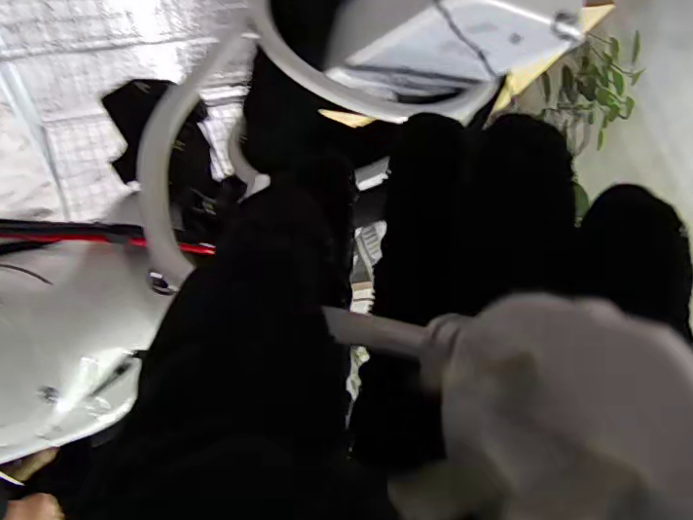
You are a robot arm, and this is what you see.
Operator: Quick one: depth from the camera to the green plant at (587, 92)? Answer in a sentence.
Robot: The distance from the camera to the green plant at (587, 92) is 839 millimetres.
